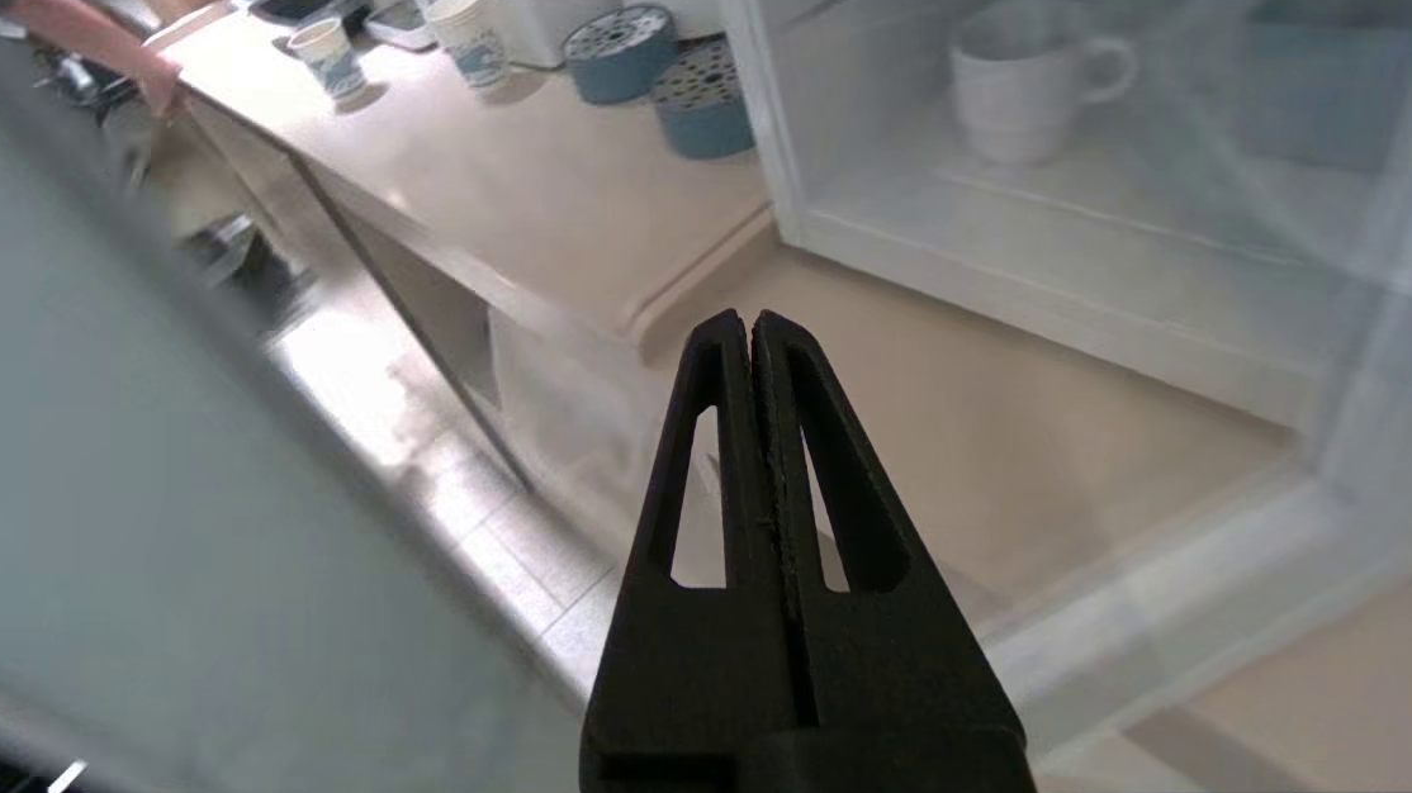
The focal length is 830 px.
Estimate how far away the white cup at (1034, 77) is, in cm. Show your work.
Physical size ≈ 8.8 cm
Edge pixels: (978, 14), (1073, 121)
Size in the image = √((1073 - 978)² + (121 - 14)²) = 143 px
Distance = focal length × physical size / size in the image = 830 × 8.8 / 143 = 51.1 cm
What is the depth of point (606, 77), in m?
0.88
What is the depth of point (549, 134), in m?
0.91
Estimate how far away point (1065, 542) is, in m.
0.40
